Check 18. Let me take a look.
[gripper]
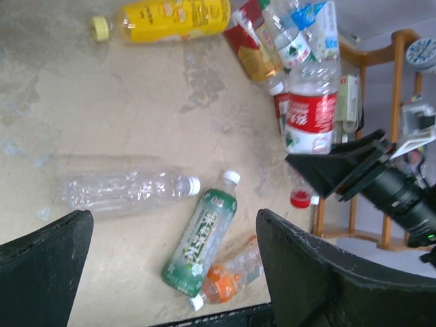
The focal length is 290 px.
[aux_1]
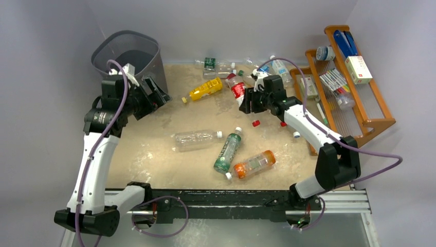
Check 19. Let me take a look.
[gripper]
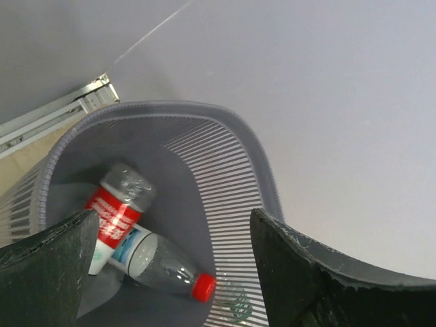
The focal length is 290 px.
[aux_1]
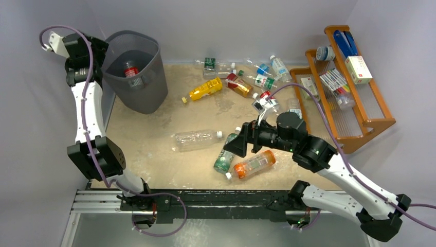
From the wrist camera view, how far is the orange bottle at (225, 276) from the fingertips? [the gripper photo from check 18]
Approximately 398 millimeters.
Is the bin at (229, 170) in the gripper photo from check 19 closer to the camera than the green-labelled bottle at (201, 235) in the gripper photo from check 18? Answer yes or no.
Yes.
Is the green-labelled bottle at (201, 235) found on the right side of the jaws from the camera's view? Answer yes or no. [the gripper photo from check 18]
Yes.
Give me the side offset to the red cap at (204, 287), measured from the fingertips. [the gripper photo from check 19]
27 millimeters to the right.
